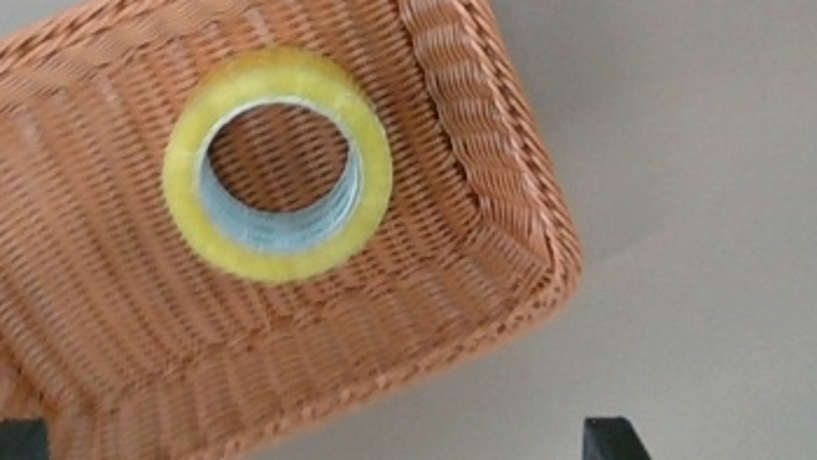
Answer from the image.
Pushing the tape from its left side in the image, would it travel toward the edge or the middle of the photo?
The middle.
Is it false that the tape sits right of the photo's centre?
Yes.
